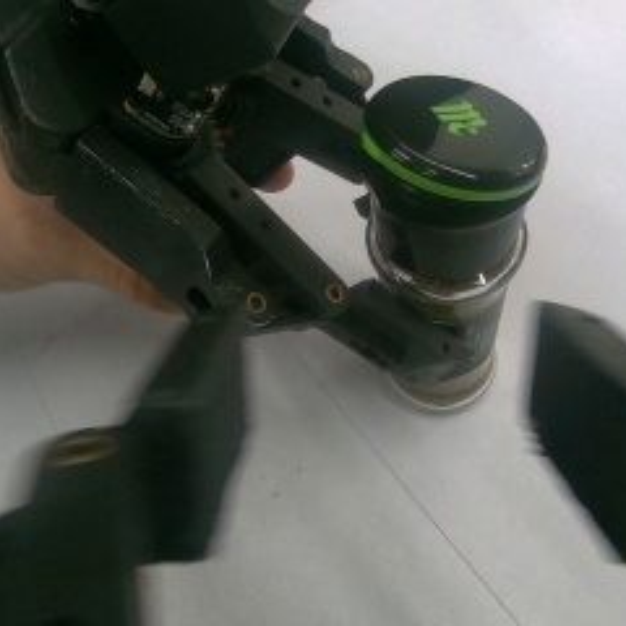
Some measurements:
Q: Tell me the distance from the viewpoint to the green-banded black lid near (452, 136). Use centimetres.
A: 11.8 centimetres.
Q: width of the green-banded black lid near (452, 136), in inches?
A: 1.5 inches.
